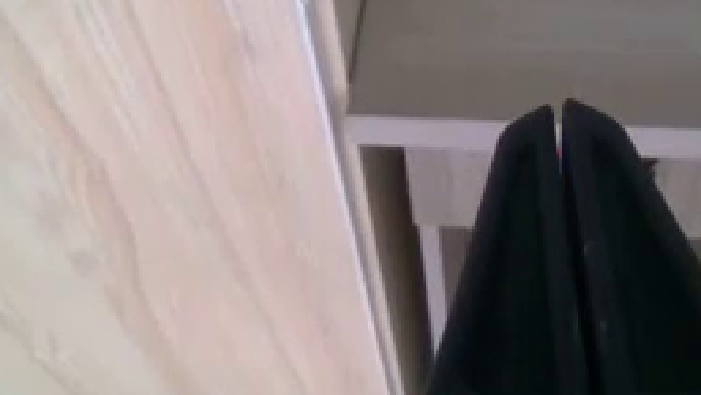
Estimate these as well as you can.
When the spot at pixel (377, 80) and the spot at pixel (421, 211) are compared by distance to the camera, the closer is the spot at pixel (377, 80).
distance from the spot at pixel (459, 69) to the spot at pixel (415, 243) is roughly 22.4 centimetres
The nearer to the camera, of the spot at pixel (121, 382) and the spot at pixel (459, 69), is the spot at pixel (459, 69).
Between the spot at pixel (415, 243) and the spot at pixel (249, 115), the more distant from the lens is the spot at pixel (415, 243).
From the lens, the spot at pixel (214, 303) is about 63.7 centimetres away.
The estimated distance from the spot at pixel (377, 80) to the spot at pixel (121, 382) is 44.4 centimetres.
